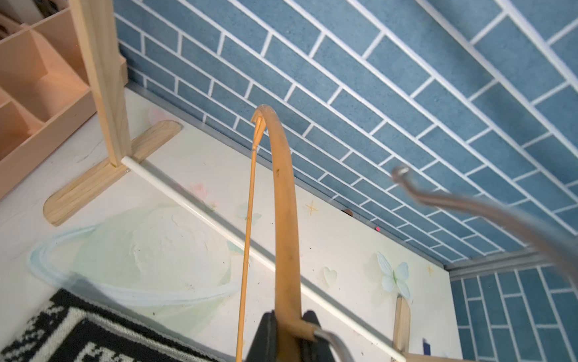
What's the z-distance of the spot at pixel x=281, y=56 from the camera?
Answer: It's 323 mm away.
Out of the spot at pixel x=224, y=358 and the spot at pixel x=146, y=194, which one is the farther away?
Answer: Looks like the spot at pixel x=146, y=194.
distance from the spot at pixel x=146, y=194 to the spot at pixel x=503, y=193?
Answer: 623 mm or so.
Give me the depth of the spot at pixel x=503, y=193.
Answer: It's roughly 413 mm from the lens.
Which is nearest the camera out of the spot at pixel x=523, y=18 and the spot at pixel x=221, y=81?
Answer: the spot at pixel x=523, y=18
